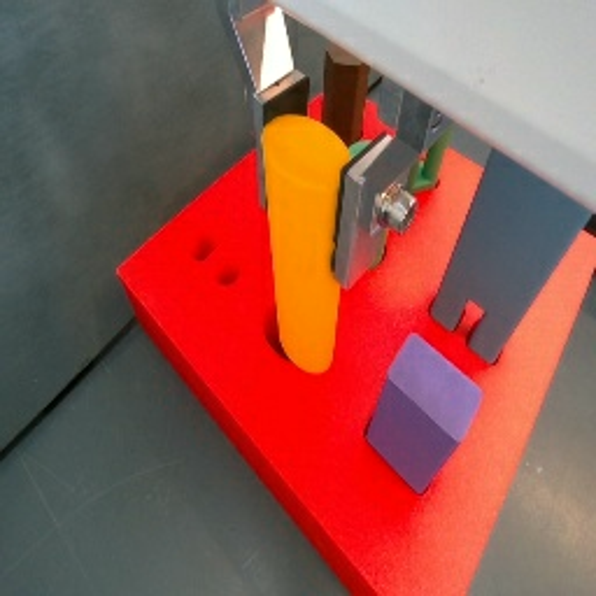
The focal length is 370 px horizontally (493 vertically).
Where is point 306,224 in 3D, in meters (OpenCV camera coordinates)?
(0.005, -0.020, 0.128)

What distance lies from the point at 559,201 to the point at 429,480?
99 mm

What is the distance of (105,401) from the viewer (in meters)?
0.25

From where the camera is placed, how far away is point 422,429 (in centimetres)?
14.2

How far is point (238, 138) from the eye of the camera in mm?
319

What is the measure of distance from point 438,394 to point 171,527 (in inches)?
6.37

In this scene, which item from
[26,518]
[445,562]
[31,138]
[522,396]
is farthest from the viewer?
[31,138]

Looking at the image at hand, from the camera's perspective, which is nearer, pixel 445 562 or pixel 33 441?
pixel 445 562

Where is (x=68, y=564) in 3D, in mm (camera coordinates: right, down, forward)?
(-124, 111, 201)

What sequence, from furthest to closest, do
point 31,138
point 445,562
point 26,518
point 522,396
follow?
1. point 31,138
2. point 26,518
3. point 522,396
4. point 445,562

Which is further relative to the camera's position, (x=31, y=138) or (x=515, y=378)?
(x=31, y=138)

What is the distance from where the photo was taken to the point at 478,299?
0.606ft

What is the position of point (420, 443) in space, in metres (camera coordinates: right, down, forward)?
(0.053, 0.044, 0.148)

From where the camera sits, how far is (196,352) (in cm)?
20.6

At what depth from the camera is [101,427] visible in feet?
0.78

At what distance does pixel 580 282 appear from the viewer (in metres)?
0.23

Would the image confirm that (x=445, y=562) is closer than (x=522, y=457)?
Yes

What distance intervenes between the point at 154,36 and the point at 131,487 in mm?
244

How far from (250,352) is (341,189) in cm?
10.7

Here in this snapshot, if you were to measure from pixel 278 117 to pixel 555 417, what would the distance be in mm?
235

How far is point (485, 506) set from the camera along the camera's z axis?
0.550ft

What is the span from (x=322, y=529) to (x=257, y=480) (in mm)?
64

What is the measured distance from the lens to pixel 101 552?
0.20 metres
